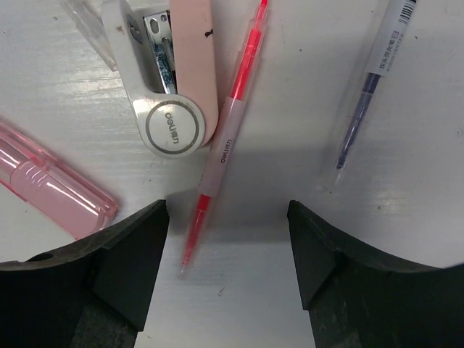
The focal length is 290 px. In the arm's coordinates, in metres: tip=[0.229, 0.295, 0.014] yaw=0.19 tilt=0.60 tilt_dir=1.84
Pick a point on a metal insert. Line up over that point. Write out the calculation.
Metal insert: at (164, 61)
Spot straight below the gripper: (227, 207)
Gap right in the picture ≈ -0.021 m
Gap up in the picture ≈ 0.071 m
Picture right, in the arm's axes = (cos(yaw), sin(yaw)) = (cos(0.19), sin(0.19)) = (0.982, 0.189)
Picture up, in the arm's axes = (-sin(yaw), cos(yaw)) = (-0.189, 0.982)
Move = gap right · picture right + gap up · picture up = -0.021 · (0.982, 0.189) + 0.071 · (-0.189, 0.982) = (-0.034, 0.066) m
Target = tip + move = (0.229, 0.295) + (-0.034, 0.066) = (0.195, 0.361) m
Length of the move = √((-0.034)² + 0.066²) = 0.074 m
Lined up before the move (within 0.02 m)? 0.074 ≥ 0.02, so no
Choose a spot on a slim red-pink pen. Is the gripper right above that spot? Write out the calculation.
Slim red-pink pen: at (230, 123)
Spot straight below the gripper: (227, 207)
Gap right in the picture ≈ 0.003 m
Gap up in the picture ≈ 0.044 m
Picture right, in the arm's axes = (cos(yaw), sin(yaw)) = (cos(0.19), sin(0.19)) = (0.982, 0.189)
Picture up, in the arm's axes = (-sin(yaw), cos(yaw)) = (-0.189, 0.982)
Move = gap right · picture right + gap up · picture up = 0.003 · (0.982, 0.189) + 0.044 · (-0.189, 0.982) = (-0.005, 0.044) m
Target = tip + move = (0.229, 0.295) + (-0.005, 0.044) = (0.224, 0.339) m
Length of the move = √((-0.005)² + 0.044²) = 0.044 m
Lined up (within 0.02 m)? 0.044 ≥ 0.02, so no
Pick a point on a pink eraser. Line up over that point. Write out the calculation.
Pink eraser: at (51, 188)
Spot straight below the gripper: (227, 207)
Gap right in the picture ≈ -0.085 m
Gap up in the picture ≈ 0.013 m
Picture right, in the arm's axes = (cos(yaw), sin(yaw)) = (cos(0.19), sin(0.19)) = (0.982, 0.189)
Picture up, in the arm's axes = (-sin(yaw), cos(yaw)) = (-0.189, 0.982)
Move = gap right · picture right + gap up · picture up = -0.085 · (0.982, 0.189) + 0.013 · (-0.189, 0.982) = (-0.086, -0.003) m
Target = tip + move = (0.229, 0.295) + (-0.086, -0.003) = (0.143, 0.292) m
Length of the move = √((-0.086)² + (-0.003)²) = 0.086 m
Lined up before the move (within 0.02 m)? 0.086 ≥ 0.02, so no
